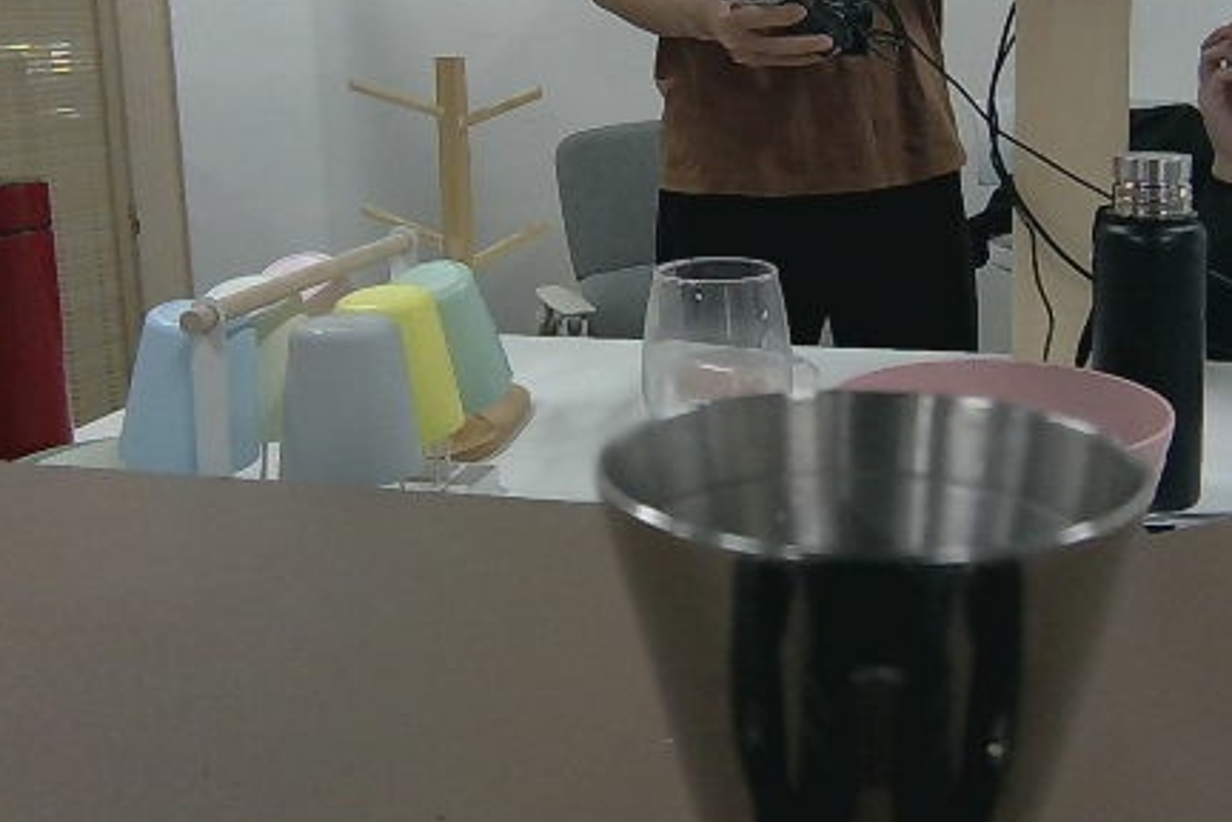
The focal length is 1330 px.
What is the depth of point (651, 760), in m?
0.392
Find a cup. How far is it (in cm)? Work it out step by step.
Position in the image: (720, 341)
Edge pixels: (644, 344), (784, 317)
Apparent size = √((784 - 644)² + (344 - 317)²) = 143 px
True size ≈ 7.0 cm
Distance from the camera = focal length × true size / apparent size = 1330 × 7.0 / 143 = 65.1 cm
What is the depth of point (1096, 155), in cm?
111.4
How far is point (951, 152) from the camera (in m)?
1.584
